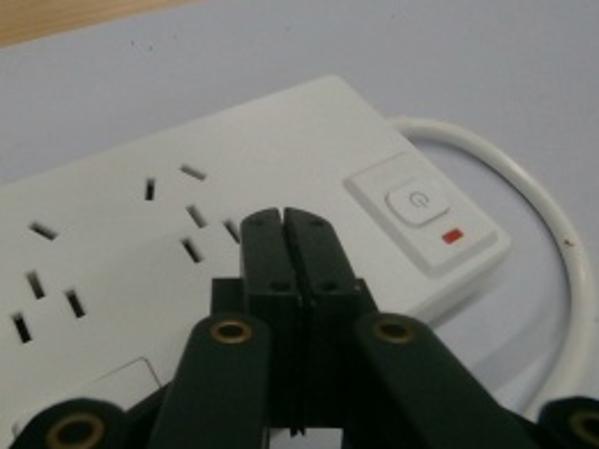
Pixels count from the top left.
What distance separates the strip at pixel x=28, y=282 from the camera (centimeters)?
11.2 centimeters

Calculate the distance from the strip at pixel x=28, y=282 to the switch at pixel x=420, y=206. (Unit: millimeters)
107 millimeters

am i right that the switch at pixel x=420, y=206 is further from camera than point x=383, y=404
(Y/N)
Y

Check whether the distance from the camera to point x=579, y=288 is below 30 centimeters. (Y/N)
Y

